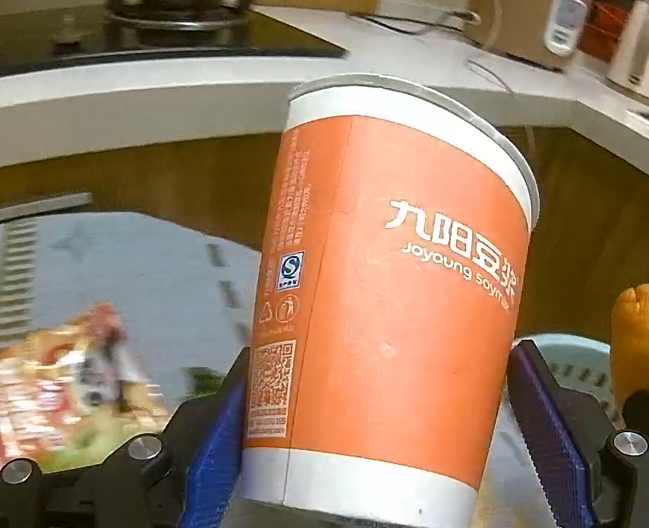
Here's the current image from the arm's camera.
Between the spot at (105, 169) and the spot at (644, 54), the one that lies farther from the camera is the spot at (644, 54).
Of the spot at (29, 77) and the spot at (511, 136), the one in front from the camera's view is the spot at (29, 77).
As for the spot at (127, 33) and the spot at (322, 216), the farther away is the spot at (127, 33).
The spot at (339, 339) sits 9.1 centimeters from the camera.
